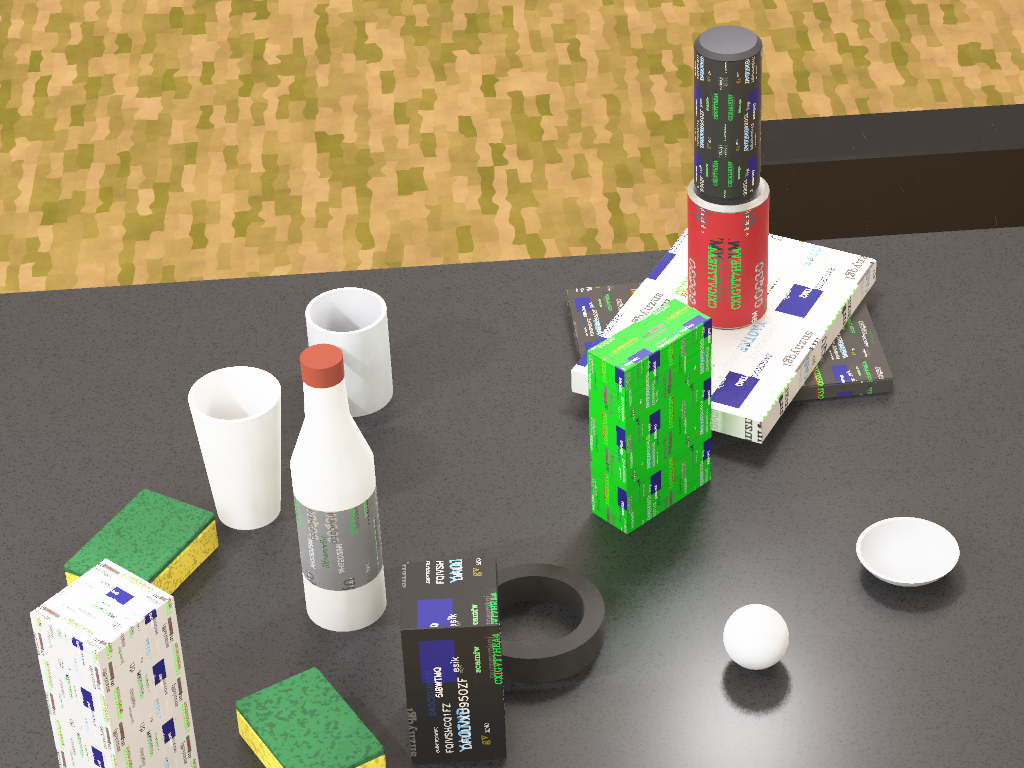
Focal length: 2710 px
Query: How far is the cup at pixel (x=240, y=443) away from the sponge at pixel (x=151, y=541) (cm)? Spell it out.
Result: ten centimetres
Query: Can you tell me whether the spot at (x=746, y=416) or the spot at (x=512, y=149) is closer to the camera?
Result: the spot at (x=746, y=416)
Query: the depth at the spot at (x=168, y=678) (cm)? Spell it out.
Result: one hundred seventy-six centimetres
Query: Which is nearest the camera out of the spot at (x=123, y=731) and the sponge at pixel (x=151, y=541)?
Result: the spot at (x=123, y=731)
